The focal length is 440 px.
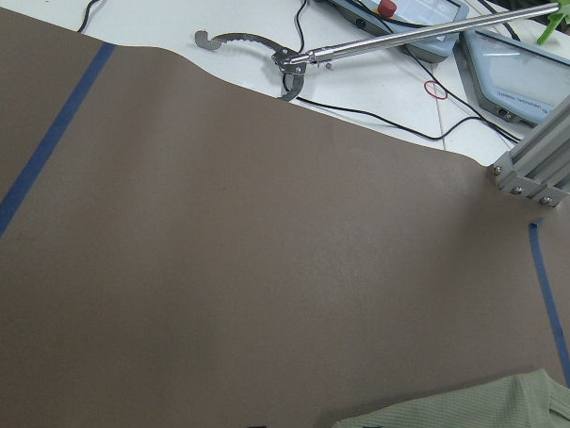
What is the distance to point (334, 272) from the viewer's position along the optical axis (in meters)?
0.307

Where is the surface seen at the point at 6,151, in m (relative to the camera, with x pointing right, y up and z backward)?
(-0.179, 0.040, -0.281)

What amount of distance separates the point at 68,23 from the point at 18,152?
31.3cm

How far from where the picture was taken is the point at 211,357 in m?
0.248

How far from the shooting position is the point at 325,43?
66.8cm

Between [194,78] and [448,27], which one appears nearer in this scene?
[194,78]

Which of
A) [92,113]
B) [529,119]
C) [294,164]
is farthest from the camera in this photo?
[529,119]

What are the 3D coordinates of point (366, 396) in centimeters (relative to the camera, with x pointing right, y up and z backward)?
(4.9, -11.0, -26.3)

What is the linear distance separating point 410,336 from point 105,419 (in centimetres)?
19.3

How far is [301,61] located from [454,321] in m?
0.396

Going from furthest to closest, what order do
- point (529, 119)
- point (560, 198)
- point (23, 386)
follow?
point (529, 119) > point (560, 198) > point (23, 386)

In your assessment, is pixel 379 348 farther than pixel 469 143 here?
No

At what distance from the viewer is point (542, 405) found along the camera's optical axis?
297mm

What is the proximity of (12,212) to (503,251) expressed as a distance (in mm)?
367

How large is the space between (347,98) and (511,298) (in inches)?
14.14

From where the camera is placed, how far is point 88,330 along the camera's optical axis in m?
0.236

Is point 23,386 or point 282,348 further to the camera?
point 282,348

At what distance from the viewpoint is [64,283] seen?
246 mm

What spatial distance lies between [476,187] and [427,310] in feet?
0.505

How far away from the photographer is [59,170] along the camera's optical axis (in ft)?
0.934

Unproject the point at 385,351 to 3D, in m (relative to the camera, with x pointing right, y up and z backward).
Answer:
(0.066, -0.089, -0.285)

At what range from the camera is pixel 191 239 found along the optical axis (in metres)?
0.287

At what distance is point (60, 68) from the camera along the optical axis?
0.334 meters
